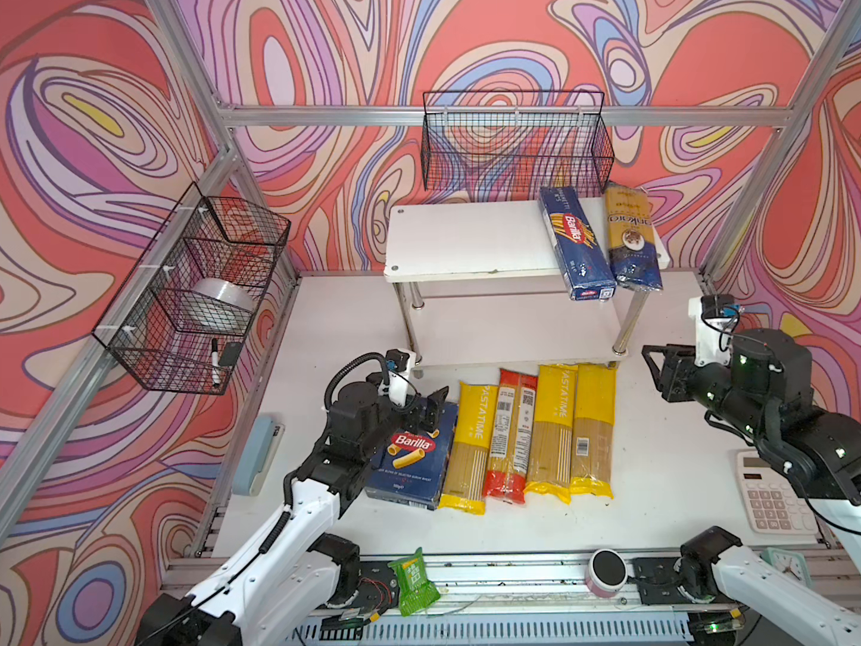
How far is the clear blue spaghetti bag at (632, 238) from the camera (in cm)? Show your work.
Physical size ≈ 8.6 cm
Endpoints: (609, 242), (655, 235)
Apparent size = √((655 - 609)² + (242 - 235)²) = 47 px
Focal length ≈ 440 px
Distance = focal length × physical size / apparent size = 440 × 8.6 / 47 = 80.5 cm
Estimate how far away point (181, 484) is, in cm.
79.4
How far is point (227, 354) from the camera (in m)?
0.75
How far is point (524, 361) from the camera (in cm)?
97.2
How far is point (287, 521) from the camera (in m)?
0.51
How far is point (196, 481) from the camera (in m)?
0.85
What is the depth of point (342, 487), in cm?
57.2
